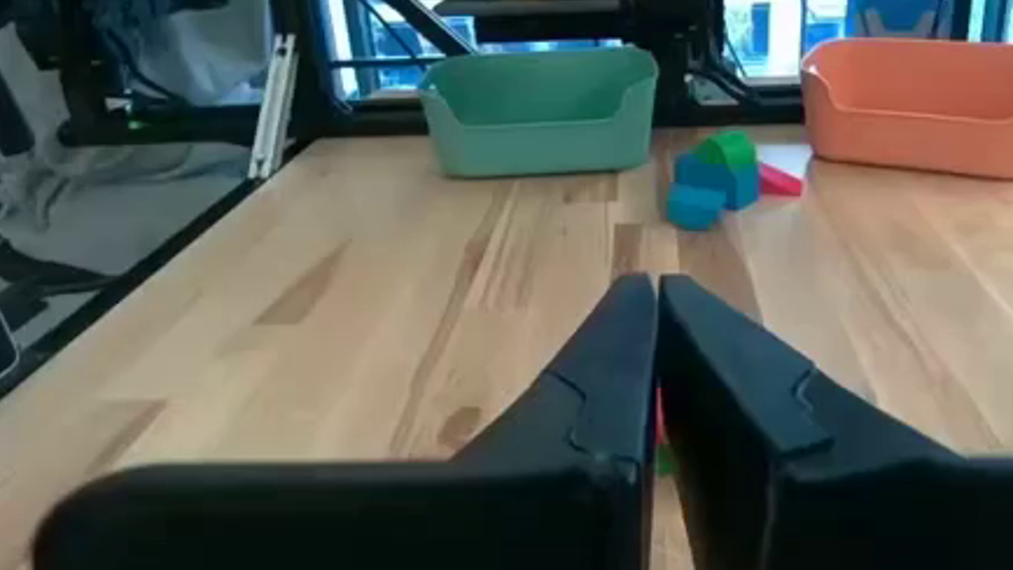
Q1. Pushing it toward the image centre, which direction does the green block @ 729,150 go: right or left?
A1. left

Q2. Should a person facing the camera turn right to look at the red block @ 776,183?
A2. no

Q3. Would panning the wrist camera slightly left bring the green block @ 729,150 nearer the image centre?
A3. no

